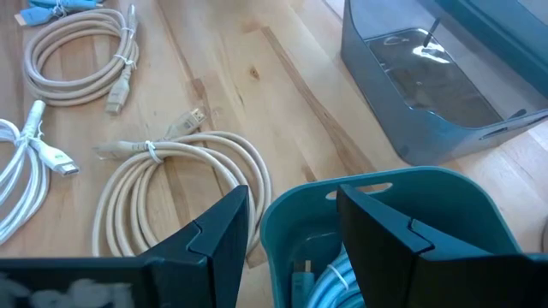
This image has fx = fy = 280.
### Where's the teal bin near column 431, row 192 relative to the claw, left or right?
Right.

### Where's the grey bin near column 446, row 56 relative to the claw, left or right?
Right.

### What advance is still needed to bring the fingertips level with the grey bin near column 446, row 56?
26 centimeters.

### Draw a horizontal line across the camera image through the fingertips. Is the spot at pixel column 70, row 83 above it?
Yes.

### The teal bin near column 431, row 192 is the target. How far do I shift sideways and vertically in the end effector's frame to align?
Right by 10 centimeters, then down by 4 centimeters.

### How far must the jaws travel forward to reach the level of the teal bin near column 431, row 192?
8 centimeters.

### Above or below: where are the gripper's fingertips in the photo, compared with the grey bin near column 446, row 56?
Below.

